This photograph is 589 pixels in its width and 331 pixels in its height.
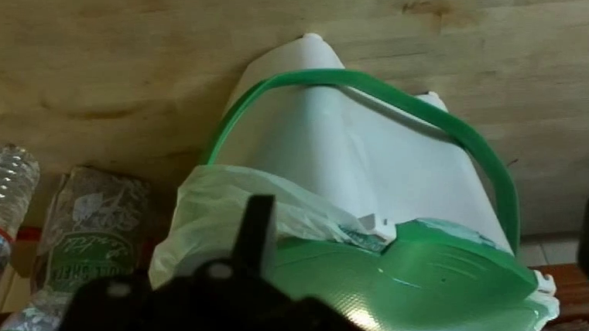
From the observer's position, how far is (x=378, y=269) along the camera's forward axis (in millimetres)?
318

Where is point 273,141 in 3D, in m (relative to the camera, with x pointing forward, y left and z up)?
(0.396, 0.014, 0.017)

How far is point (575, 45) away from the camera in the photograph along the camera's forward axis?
49.6 centimetres

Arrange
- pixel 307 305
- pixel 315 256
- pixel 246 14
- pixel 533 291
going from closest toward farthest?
pixel 307 305 → pixel 315 256 → pixel 533 291 → pixel 246 14

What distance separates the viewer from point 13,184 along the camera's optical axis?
1.840 feet

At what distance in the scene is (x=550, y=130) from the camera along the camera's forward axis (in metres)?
0.576

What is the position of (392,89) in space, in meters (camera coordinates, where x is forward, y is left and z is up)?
(0.443, -0.077, 0.060)

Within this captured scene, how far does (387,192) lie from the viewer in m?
0.374

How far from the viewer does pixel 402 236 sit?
308mm

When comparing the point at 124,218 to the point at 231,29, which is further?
the point at 124,218

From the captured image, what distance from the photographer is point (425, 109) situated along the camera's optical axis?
460 millimetres

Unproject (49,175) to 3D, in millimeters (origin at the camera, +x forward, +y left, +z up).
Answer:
(607, 255, -11)

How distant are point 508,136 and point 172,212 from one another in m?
0.378

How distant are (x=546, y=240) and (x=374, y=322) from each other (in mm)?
473

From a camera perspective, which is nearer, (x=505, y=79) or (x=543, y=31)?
(x=543, y=31)

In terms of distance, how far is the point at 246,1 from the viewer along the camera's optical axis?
458mm

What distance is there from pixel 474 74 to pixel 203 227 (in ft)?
1.002

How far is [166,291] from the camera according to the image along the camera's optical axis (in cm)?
11.8

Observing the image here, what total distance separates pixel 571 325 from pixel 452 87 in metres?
0.267

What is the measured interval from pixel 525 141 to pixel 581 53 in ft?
0.374

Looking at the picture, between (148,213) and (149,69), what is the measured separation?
0.574 ft

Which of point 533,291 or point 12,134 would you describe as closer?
point 533,291

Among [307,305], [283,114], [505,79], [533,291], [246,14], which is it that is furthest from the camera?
[505,79]
